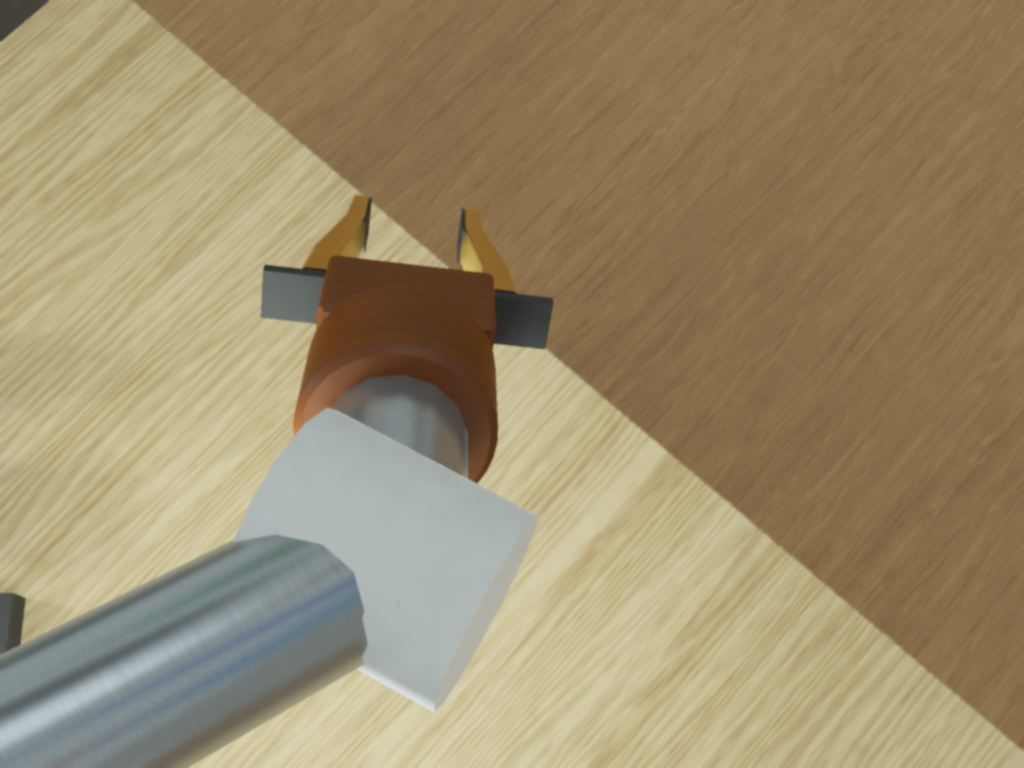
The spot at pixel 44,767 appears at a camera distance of 31.3 cm.
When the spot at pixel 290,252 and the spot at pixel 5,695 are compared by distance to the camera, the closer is the spot at pixel 5,695.
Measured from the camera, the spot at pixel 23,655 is 33.0 cm away.
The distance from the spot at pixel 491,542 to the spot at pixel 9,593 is 57.3 cm.
